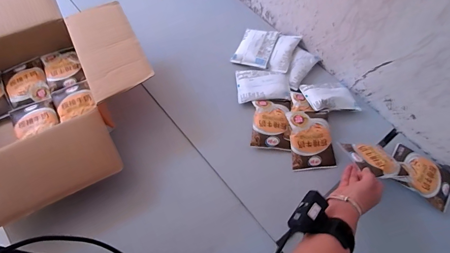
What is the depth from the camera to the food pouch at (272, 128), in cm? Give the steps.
Edge pixels: (270, 100), (270, 148)
Real span across the line of sight: about 11.3 cm
Apparent span = 148 - 100 = 48 px
Focal length: about 280 px
Depth = focal length * real span / apparent span = 280 * 11.3 / 48 = 65.9 cm
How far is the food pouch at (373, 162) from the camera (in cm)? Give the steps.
Edge pixels: (339, 143), (398, 174)
Real span across the line of sight: about 13.6 cm
Apparent span = sqrt((398 - 339)^2 + (174 - 143)^2) = 67 px
Depth = focal length * real span / apparent span = 280 * 13.6 / 67 = 56.8 cm
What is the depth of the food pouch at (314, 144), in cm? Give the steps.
Edge pixels: (307, 111), (313, 169)
Real span across the line of sight: about 12.9 cm
Apparent span = sqrt((313 - 307)^2 + (169 - 111)^2) = 58 px
Depth = focal length * real span / apparent span = 280 * 12.9 / 58 = 62.3 cm
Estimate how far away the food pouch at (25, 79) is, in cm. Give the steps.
Edge pixels: (5, 89), (46, 76)
Real span across the line of sight: about 10.5 cm
Apparent span = sqrt((46 - 5)^2 + (89 - 76)^2) = 43 px
Depth = focal length * real span / apparent span = 280 * 10.5 / 43 = 68.4 cm
